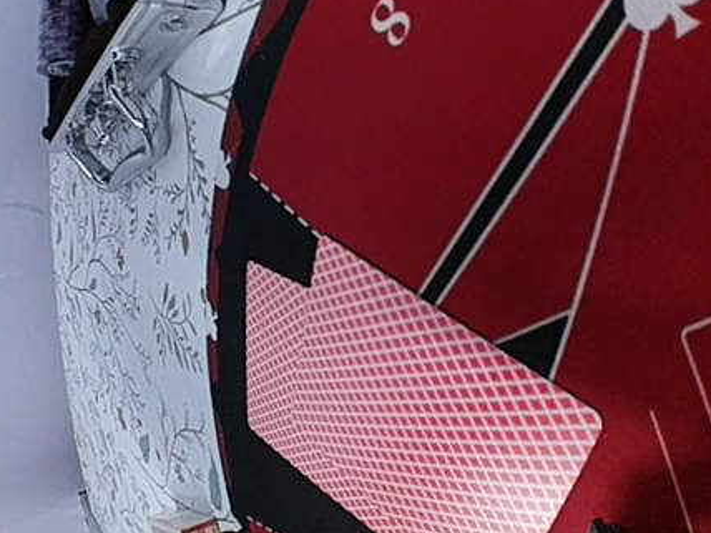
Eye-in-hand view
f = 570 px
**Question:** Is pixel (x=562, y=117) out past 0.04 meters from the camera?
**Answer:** Yes.

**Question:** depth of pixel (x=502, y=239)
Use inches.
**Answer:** Roughly 4.2 inches.

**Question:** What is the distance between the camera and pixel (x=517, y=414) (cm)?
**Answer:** Roughly 10.8 centimeters.

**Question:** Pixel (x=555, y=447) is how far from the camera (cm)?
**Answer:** Roughly 10.1 centimeters.

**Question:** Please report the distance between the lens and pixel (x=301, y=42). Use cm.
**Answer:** Roughly 15.1 centimeters.

